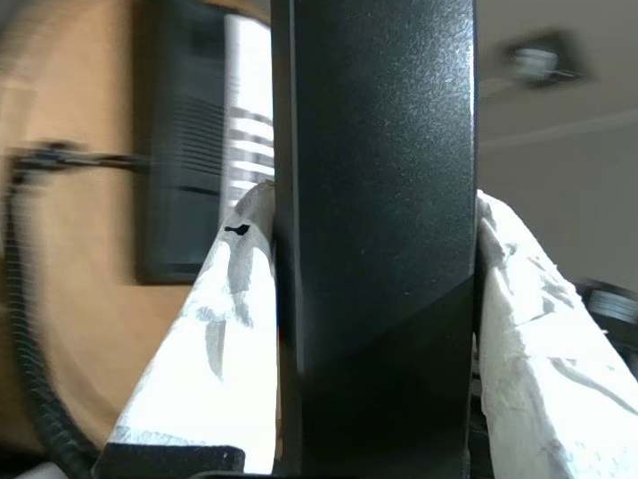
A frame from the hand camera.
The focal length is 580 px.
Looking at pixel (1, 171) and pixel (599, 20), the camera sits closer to pixel (1, 171).
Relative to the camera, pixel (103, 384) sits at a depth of 391 mm.
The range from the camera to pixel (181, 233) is 402 mm.
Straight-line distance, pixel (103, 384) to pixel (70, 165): 148 mm.
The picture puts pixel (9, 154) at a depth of 347 mm.
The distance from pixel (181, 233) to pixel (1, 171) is 117 mm.
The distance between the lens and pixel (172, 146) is 391 mm.
